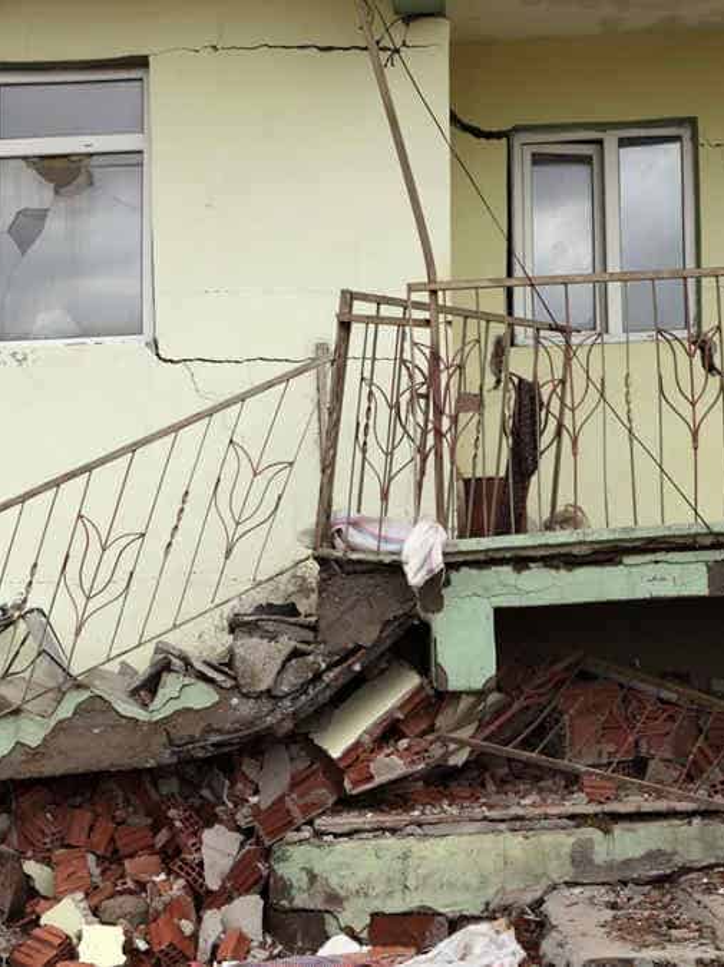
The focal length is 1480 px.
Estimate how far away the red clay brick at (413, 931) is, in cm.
578.1
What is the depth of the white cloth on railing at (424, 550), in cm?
545.3
